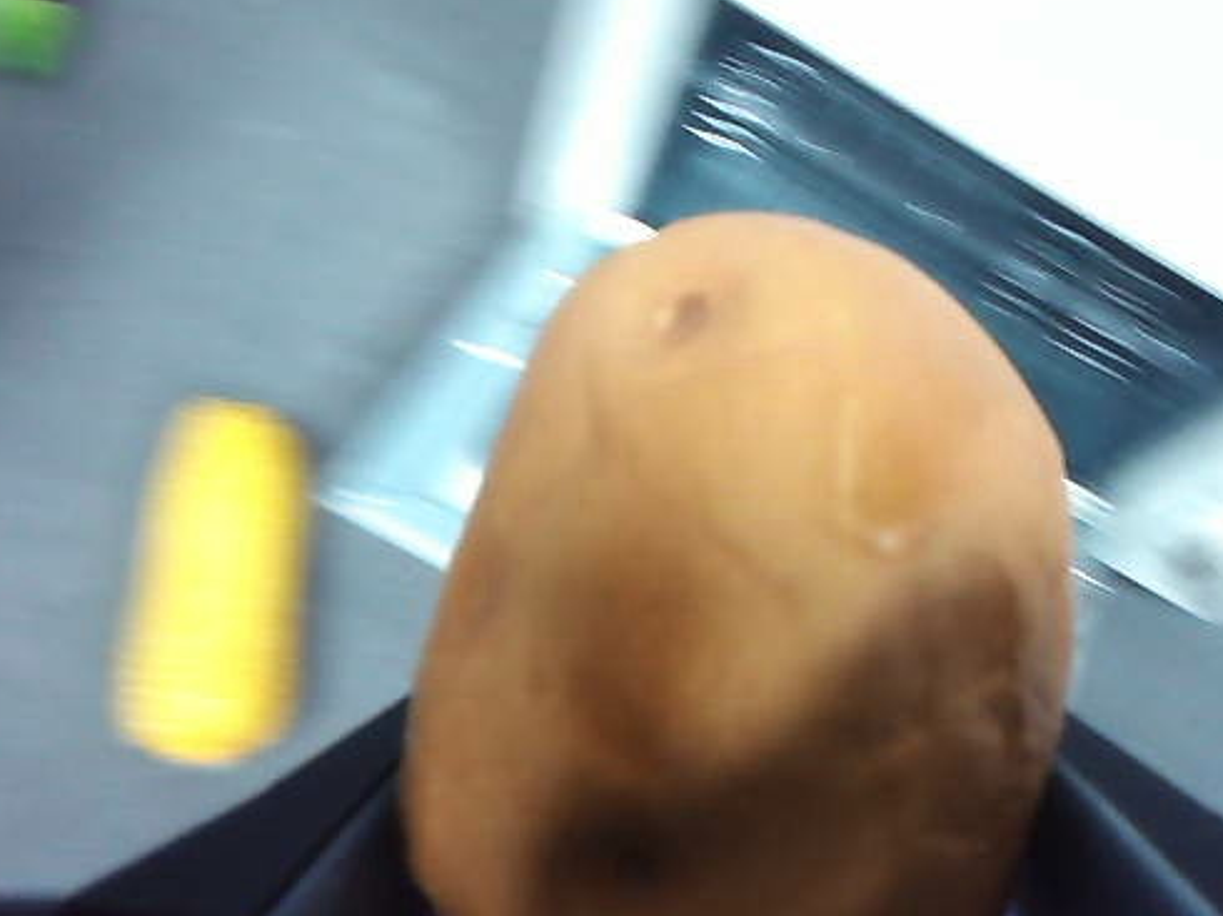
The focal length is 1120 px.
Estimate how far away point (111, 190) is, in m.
0.470
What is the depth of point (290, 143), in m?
0.505
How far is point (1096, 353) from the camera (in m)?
0.546
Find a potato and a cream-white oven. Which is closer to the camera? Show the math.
Potato: at (742, 655), depth ≈ 7.8 cm
Cream-white oven: at (1169, 106), depth ≈ 38.9 cm
Depths: 7.8 < 38.9
Closer to the camera: potato
